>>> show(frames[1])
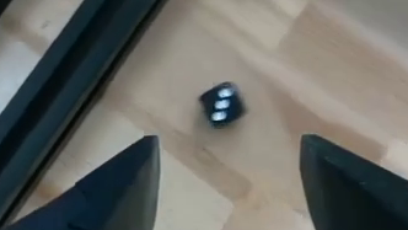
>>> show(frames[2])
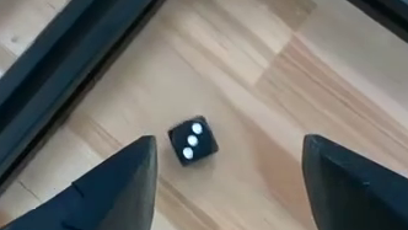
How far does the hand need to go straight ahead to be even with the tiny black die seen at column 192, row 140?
2.0 centimeters

